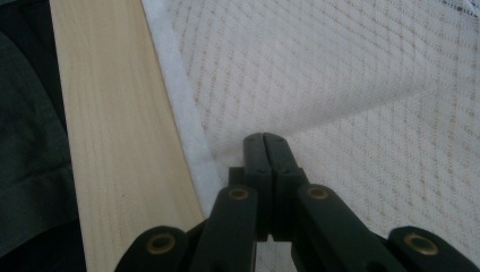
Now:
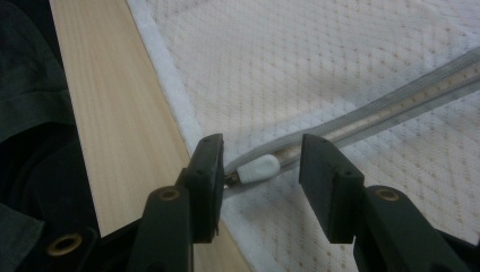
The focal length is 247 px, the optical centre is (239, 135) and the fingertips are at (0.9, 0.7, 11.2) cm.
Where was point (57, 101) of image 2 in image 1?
[57, 188]
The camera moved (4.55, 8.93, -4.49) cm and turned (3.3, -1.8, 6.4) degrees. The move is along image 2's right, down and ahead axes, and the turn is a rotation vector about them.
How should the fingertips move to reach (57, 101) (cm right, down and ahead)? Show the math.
Match in image 1: (57, 188)
Lens distortion: small
Corrected for the turn = (57, 188) rotated by (-3.3, 1.8, -6.4) degrees = (74, 221)
Parallax in y = 221 - 101 = 120 px
Pixels from centre = 221 - 135 = 86 px
Depth = (focal length * move down - pixels from centre * move ahead) / parallax = (247 * 8.93 - 86 * (-4.49)) / 120 = (2205.71 - (-386.14)) / 120 = 2591.85 / 120 = 21.6 cm
Right of the camera ≈ -16.1 cm
Down from the camera ≈ -3.1 cm
Offset = (right, down, depth) - fingertips = (-16.1, -3.1, 21.6) - (0.9, 0.7, 11.2) = (-17.0, -3.8, 10.4) cm
Between the fingers? no
